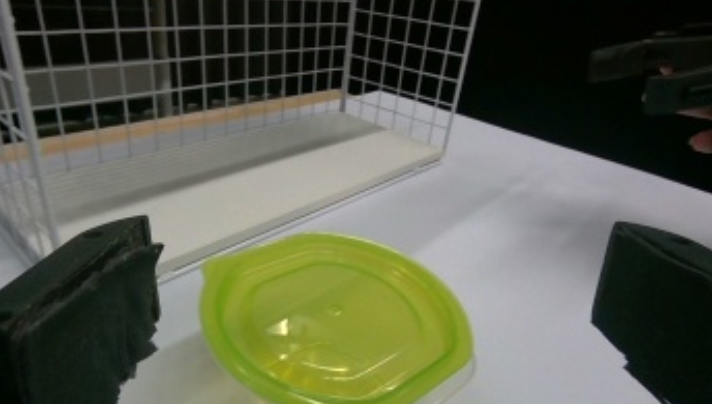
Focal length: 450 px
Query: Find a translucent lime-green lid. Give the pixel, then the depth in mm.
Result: [334, 320], 178 mm
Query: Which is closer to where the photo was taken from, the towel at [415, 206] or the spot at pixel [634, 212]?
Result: no towel in this image
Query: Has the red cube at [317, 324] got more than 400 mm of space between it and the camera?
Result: no red cube in view
